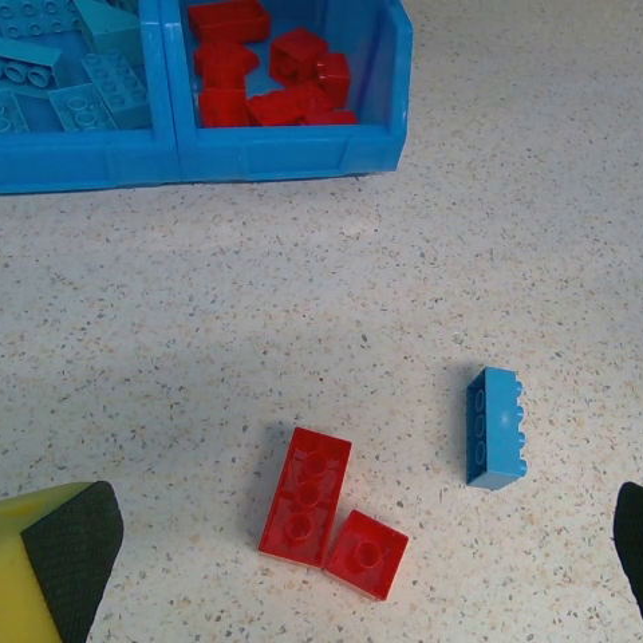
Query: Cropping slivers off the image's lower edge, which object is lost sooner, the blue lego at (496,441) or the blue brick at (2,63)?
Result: the blue lego
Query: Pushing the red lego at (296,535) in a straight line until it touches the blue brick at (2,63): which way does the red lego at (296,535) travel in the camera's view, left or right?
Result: left
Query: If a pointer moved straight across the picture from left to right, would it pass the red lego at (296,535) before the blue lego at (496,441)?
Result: yes
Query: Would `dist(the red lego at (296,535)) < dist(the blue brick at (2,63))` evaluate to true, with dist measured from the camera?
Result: yes
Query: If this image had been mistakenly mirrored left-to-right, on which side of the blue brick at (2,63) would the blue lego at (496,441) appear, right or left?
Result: left
